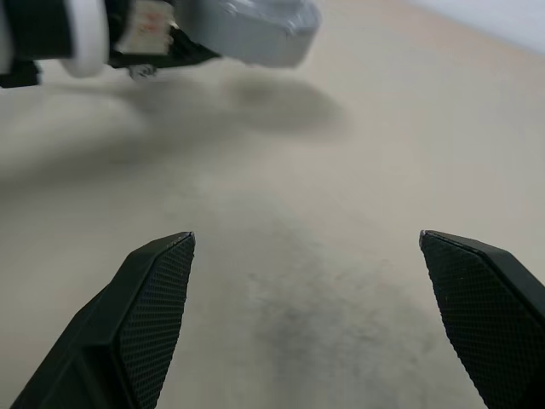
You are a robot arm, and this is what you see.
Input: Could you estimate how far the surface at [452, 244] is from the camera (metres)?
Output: 0.087
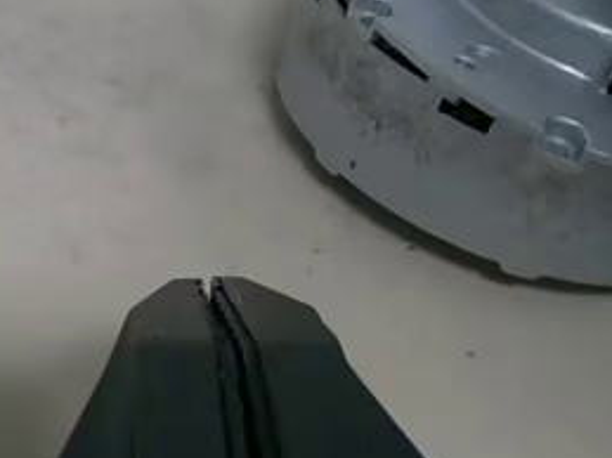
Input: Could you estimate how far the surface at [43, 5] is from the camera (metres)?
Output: 0.182
